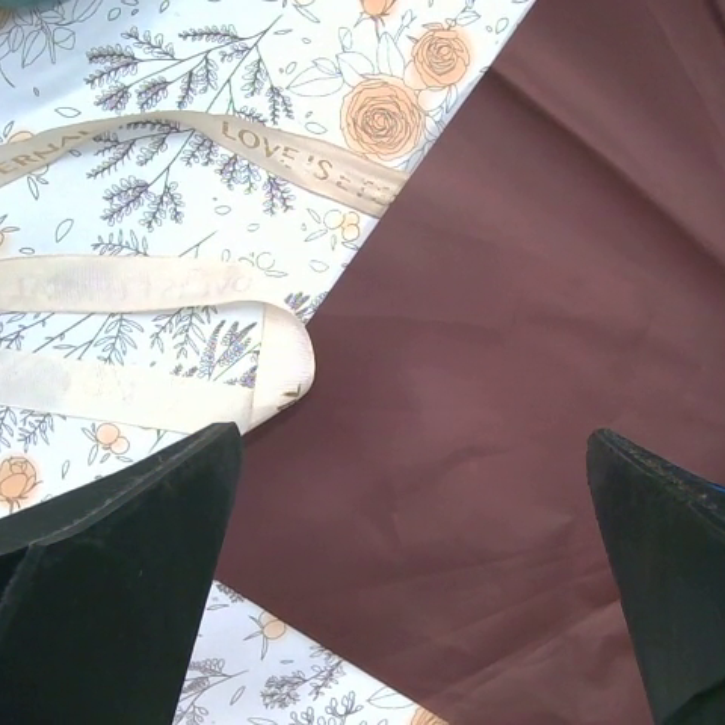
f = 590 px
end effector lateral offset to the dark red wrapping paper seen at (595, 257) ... 89 millimetres right
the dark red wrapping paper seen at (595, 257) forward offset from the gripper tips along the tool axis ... 148 millimetres
